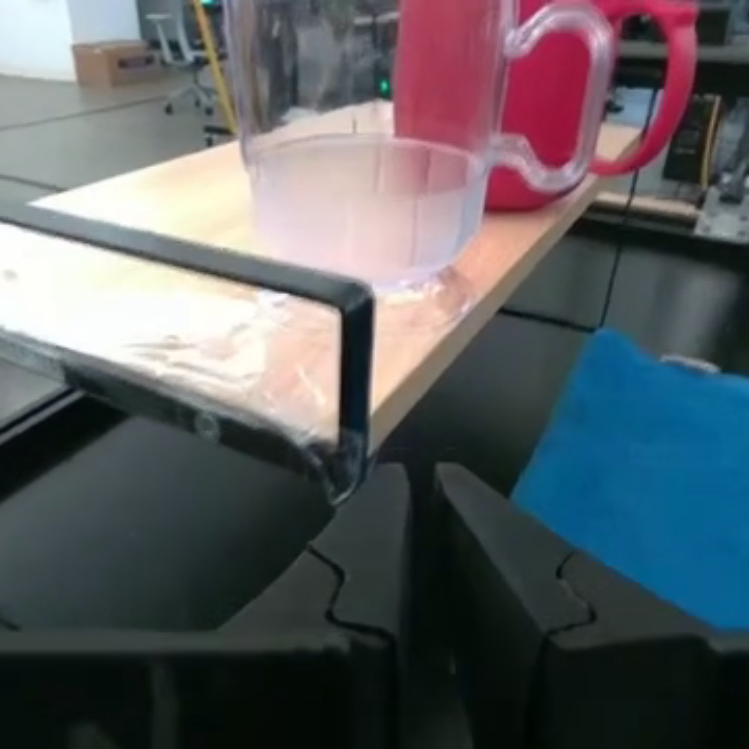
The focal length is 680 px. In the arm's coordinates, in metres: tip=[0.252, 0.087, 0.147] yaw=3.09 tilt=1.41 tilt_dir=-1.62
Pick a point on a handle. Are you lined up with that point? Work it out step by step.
Handle: pixel (681, 32)
Going straight down, the gripper lands: below the picture
Gap right in the picture ≈ 0.092 m
Gap up in the picture ≈ 0.160 m
Picture right, in the arm's axes = (cos(yaw), sin(yaw)) = (cos(3.09), sin(3.09)) = (-0.999, 0.052)
Picture up, in the arm's axes = (-sin(yaw), cos(yaw)) = (-0.052, -0.999)
Move = gap right × picture right + gap up × picture up = 0.092 × (-0.999, 0.052) + 0.160 × (-0.052, -0.999) = (-0.100, -0.155) m
New position = tip + move = (0.252, 0.087) + (-0.100, -0.155) = (0.152, -0.068) m
Distance to move = √((-0.100)² + (-0.155)²) = 0.184 m
Lined up (within 0.02 m)? 0.184 ≥ 0.02, so no
